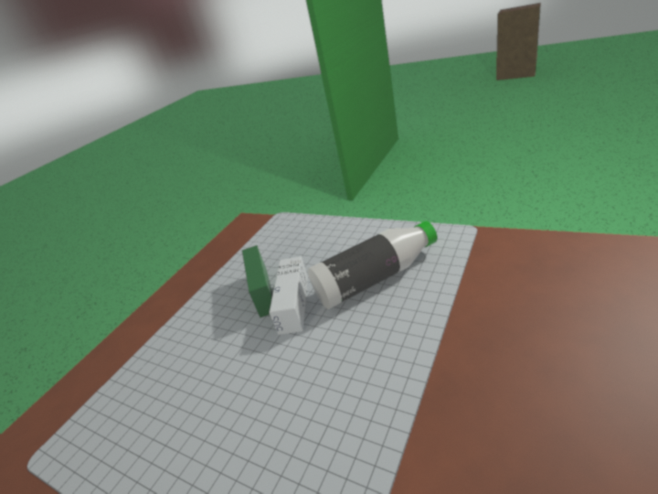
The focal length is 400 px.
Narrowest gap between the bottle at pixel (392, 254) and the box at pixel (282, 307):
1 centimetre
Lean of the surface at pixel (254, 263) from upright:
90 degrees
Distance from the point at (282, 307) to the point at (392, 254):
13 centimetres
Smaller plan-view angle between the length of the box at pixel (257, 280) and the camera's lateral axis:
74 degrees
